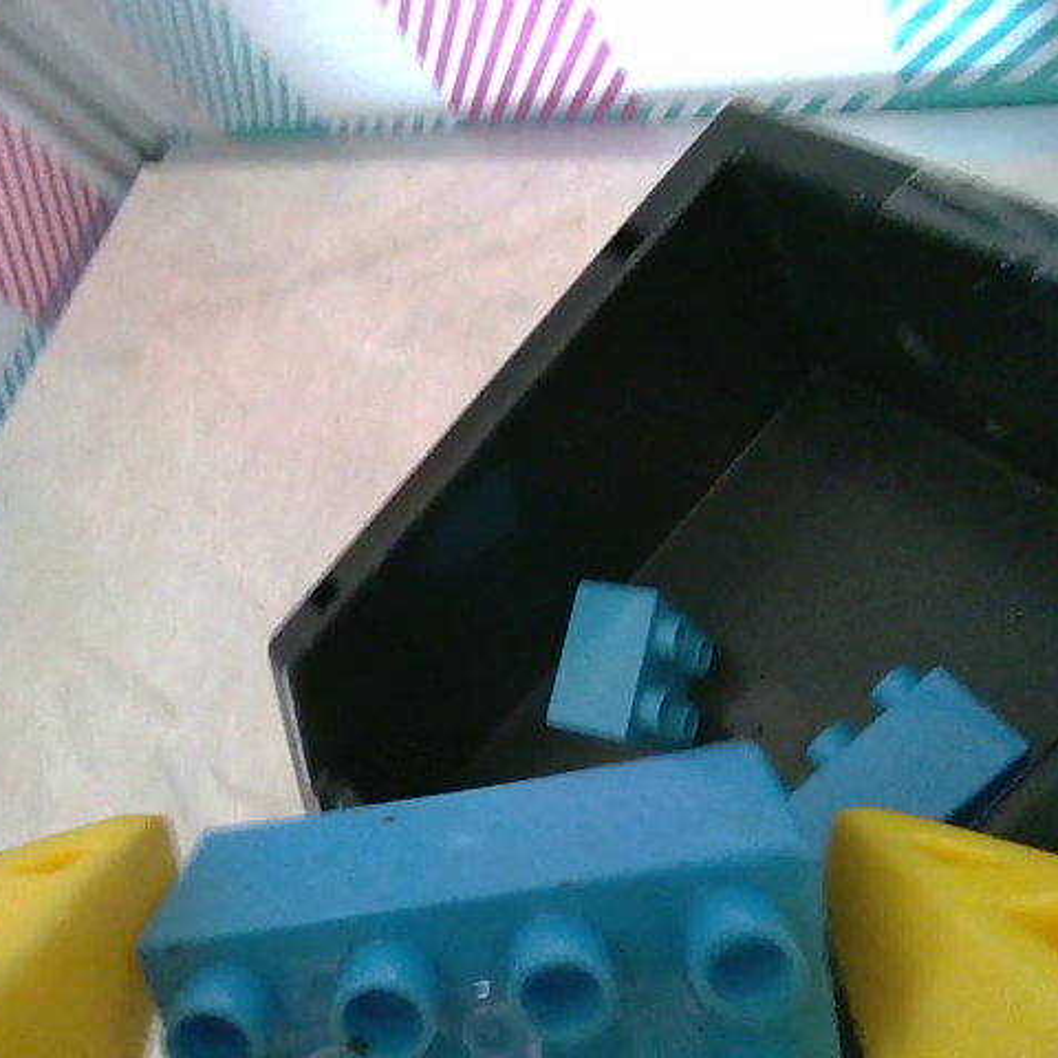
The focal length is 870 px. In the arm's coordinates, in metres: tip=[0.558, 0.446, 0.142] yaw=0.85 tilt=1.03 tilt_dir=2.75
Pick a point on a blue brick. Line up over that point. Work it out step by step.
Blue brick: pixel (940, 754)
Spot straight below the gripper: (499, 858)
Gap right in the image ≈ 0.043 m
Gap up in the image ≈ 0.021 m
Image right, in the arm's axes = (cos(yaw), sin(yaw)) = (cos(0.85), sin(0.85)) = (0.660, 0.751)
Image up, in the arm's axes = (-sin(yaw), cos(yaw)) = (-0.751, 0.660)
Move = gap right * image right + gap up * image up = 0.043 * (0.660, 0.751) + 0.021 * (-0.751, 0.660) = (0.013, 0.046) m
Goal = tip + move = (0.558, 0.446) + (0.013, 0.046) = (0.571, 0.492) m
Length of the move = sqrt(0.013^2 + 0.046^2) = 0.048 m
Lined up already (within 0.02 m)? 0.048 >= 0.02, so no
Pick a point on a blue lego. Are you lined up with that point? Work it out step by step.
Blue lego: pixel (620, 909)
Spot straight below the gripper: (499, 858)
Gap right in the image ≈ 0.019 m
Gap up in the image ≈ -0.007 m
Image right, in the arm's axes = (cos(yaw), sin(yaw)) = (cos(0.85), sin(0.85)) = (0.660, 0.751)
Image up, in the arm's axes = (-sin(yaw), cos(yaw)) = (-0.751, 0.660)
Move = gap right * image right + gap up * image up = 0.019 * (0.660, 0.751) + (-0.007) * (-0.751, 0.660) = (0.018, 0.010) m
Goal = tip + move = (0.558, 0.446) + (0.018, 0.010) = (0.576, 0.456) m
Length of the move = sqrt(0.018^2 + 0.010^2) = 0.021 m
Lined up (within 0.02 m)? 0.021 >= 0.02, so no
